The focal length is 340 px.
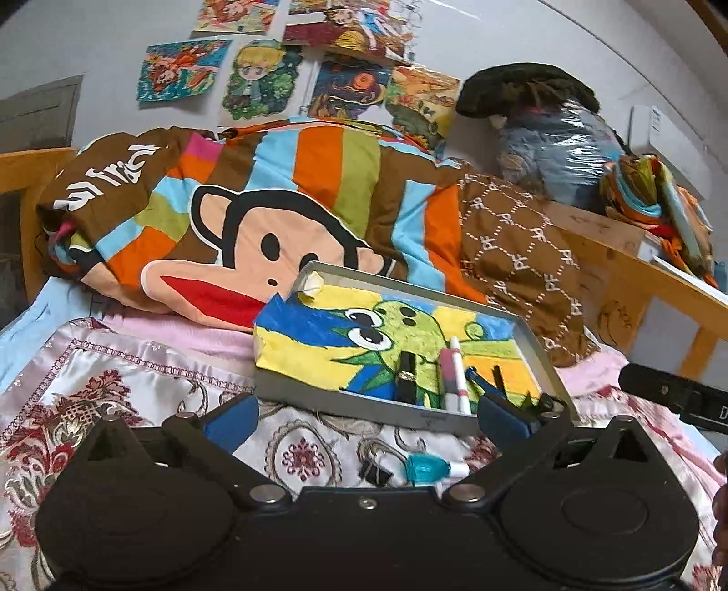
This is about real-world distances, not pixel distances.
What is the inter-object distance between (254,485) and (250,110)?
1.281 m

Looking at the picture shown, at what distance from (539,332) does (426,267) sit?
23.6 cm

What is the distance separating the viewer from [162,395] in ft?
0.900

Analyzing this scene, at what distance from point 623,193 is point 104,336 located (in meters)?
0.994

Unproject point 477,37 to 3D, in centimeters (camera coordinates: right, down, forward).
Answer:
(43.8, -111.8, 97.7)

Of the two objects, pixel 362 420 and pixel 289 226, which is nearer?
pixel 362 420

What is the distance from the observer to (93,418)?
0.671 ft

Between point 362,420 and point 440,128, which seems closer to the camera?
point 362,420

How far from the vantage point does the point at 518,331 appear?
52.0 centimetres

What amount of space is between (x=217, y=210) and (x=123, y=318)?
0.214m

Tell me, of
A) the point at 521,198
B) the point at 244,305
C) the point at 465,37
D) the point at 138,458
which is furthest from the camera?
the point at 465,37

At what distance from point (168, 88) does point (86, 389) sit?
1.232 meters

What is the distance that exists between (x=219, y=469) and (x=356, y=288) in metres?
0.465

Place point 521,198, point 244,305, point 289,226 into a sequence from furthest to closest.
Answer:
point 521,198
point 289,226
point 244,305

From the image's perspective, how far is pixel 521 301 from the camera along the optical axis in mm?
589

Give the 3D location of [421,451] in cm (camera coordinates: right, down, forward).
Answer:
(5.0, 12.7, 29.9)

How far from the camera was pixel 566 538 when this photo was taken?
0.041 m

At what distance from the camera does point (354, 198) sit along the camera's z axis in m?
0.614

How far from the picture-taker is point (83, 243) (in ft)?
1.023

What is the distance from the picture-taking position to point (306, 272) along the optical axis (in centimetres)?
48.8

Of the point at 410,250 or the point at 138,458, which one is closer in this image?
the point at 138,458

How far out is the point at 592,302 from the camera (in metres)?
0.681

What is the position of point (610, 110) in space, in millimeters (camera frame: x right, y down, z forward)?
(1193, -1007, 1125)
